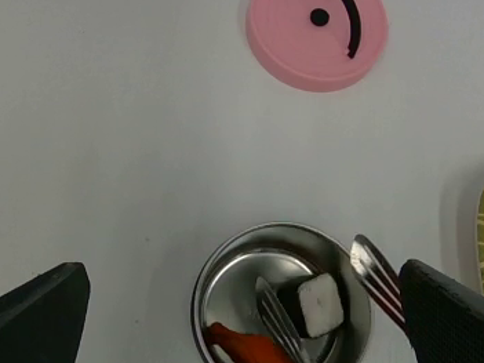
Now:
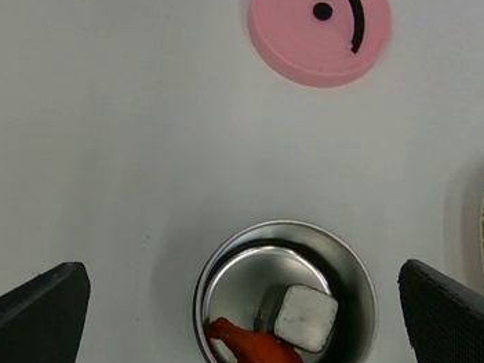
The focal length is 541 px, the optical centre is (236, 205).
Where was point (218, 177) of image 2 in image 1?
[216, 180]
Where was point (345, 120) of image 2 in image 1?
[342, 125]
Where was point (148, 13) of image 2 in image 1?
[147, 18]
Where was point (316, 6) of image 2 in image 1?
[313, 12]
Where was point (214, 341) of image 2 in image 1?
[211, 344]
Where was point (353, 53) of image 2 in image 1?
[350, 58]
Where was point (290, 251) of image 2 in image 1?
[287, 254]
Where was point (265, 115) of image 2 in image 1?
[263, 119]
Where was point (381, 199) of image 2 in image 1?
[377, 202]
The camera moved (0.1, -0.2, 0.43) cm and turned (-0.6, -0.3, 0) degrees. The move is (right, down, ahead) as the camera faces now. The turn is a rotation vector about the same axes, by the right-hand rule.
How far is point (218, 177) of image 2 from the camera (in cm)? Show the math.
Match in image 1: (216, 180)
Lens distortion: small
Corrected for the turn = (216, 180) rotated by (0.6, 0.3, 0) degrees = (219, 174)
Disparity in y = 174 - 177 = -3 px, too small to triangulate
Depth: about 42.4 cm
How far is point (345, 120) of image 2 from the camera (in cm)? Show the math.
Match in image 1: (342, 125)
Lens distortion: small
Corrected for the turn = (342, 125) rotated by (0.6, 0.3, 0) degrees = (345, 119)
Disparity in y = 119 - 120 = -1 px, too small to triangulate
Depth: about 45.1 cm
